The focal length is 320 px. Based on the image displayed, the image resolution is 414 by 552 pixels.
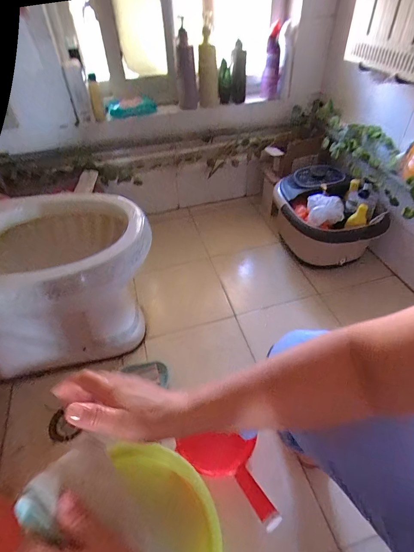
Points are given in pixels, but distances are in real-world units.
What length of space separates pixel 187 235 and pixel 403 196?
0.834 metres

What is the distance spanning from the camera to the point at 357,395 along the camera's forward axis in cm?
30.2

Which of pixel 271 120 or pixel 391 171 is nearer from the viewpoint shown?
pixel 391 171

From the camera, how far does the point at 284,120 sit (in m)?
1.368

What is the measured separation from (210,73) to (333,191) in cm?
73.8

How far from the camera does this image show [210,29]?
1.191 m

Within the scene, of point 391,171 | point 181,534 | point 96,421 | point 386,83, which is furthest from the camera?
point 391,171

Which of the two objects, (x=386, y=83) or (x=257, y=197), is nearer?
(x=386, y=83)

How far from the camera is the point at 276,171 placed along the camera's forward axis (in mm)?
1357

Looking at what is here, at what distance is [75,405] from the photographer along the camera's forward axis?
283 mm

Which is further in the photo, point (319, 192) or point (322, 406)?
point (319, 192)

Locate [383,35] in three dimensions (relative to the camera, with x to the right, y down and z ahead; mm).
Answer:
(408, -557, 731)

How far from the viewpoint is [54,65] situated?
1.012 metres

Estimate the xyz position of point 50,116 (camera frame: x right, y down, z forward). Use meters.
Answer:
(-0.552, -0.563, 1.114)

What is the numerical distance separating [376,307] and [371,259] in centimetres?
17.1

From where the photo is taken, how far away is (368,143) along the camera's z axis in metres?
1.041

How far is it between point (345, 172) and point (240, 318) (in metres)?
0.639

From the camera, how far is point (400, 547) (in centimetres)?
38.6

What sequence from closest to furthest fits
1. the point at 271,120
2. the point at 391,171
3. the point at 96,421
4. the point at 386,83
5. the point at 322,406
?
the point at 96,421, the point at 322,406, the point at 386,83, the point at 391,171, the point at 271,120

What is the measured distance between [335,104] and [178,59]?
0.615 meters

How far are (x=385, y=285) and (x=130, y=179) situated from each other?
1.035 meters

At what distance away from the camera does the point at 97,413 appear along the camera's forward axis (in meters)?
0.283

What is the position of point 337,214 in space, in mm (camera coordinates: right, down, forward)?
(413, -193, 999)
